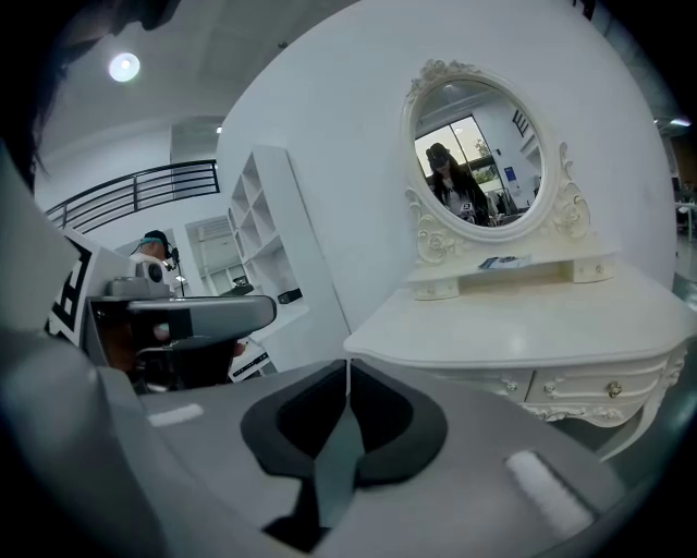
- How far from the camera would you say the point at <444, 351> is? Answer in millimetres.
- It's about 311 mm away.
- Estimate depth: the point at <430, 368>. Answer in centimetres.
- The depth is 29.3 cm.
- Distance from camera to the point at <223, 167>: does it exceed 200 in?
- No
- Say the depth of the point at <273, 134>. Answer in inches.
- About 39.9 in.
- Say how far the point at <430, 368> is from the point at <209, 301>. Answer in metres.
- Roughly 0.372 m in a straight line.
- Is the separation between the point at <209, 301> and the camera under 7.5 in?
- Yes
